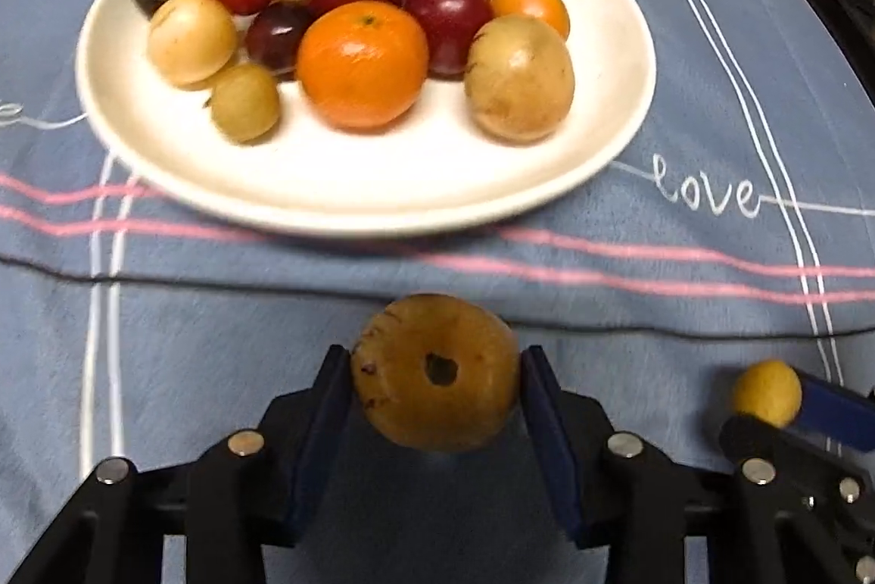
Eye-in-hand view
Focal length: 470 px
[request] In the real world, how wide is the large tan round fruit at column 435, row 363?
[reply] Approximately 4.2 centimetres.
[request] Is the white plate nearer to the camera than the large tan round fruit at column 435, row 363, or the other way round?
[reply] The large tan round fruit.
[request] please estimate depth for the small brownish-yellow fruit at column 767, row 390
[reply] Approximately 11.1 centimetres.
